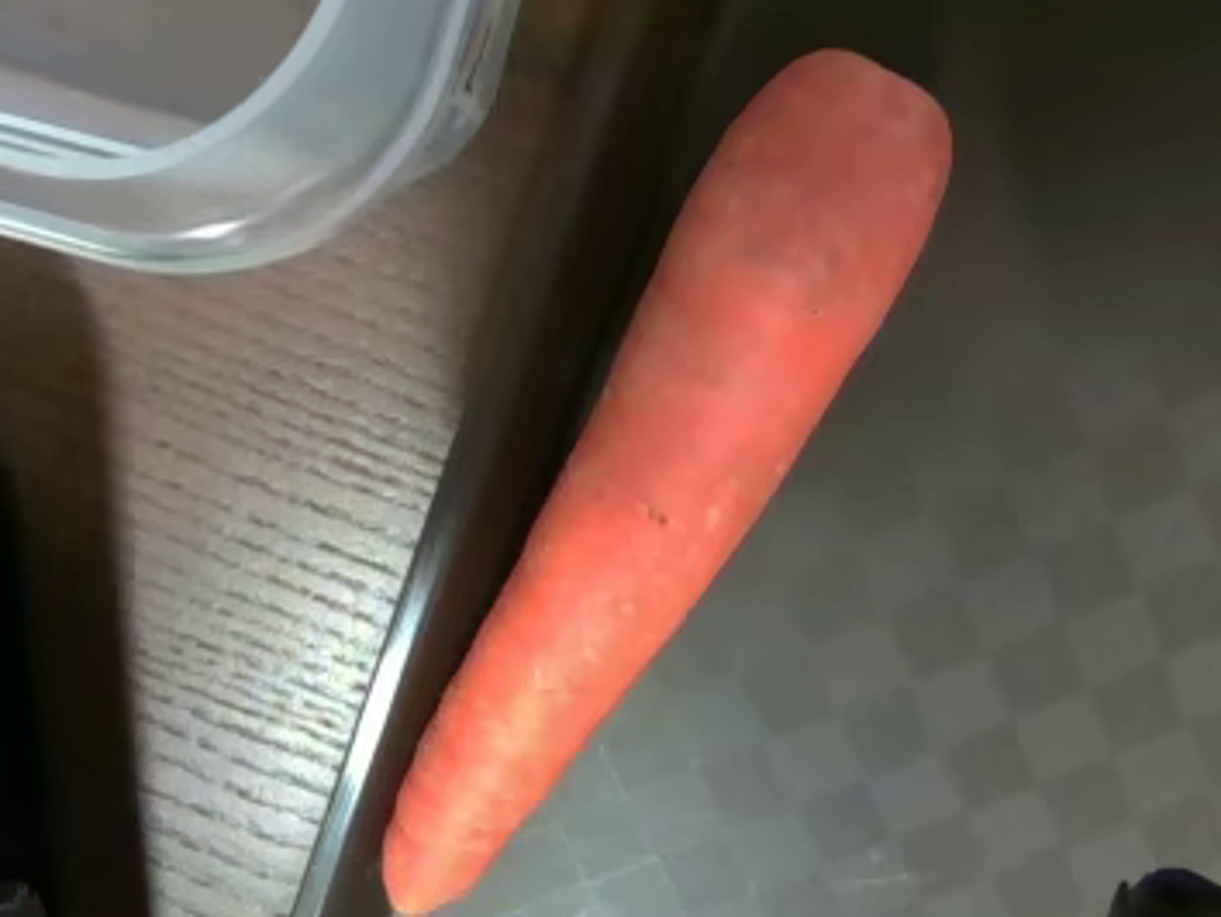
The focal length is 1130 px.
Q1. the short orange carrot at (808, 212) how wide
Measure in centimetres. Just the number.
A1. 2.5

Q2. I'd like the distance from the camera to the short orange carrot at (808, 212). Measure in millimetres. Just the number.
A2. 135

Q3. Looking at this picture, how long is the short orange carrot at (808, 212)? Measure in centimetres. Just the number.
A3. 13.8

